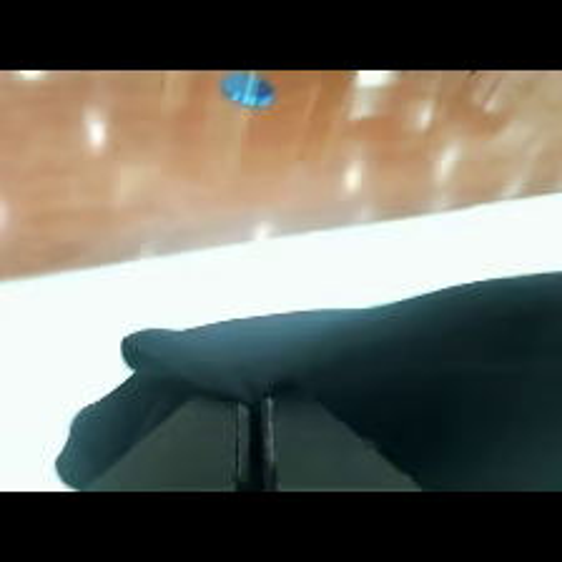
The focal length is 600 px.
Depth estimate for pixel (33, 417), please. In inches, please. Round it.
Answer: Around 26 inches.
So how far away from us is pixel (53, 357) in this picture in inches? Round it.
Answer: Around 28 inches.
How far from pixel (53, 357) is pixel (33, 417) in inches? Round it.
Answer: Around 3 inches.
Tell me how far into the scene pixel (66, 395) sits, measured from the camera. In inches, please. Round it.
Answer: Around 27 inches.
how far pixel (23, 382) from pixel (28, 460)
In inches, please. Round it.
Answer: Around 4 inches.
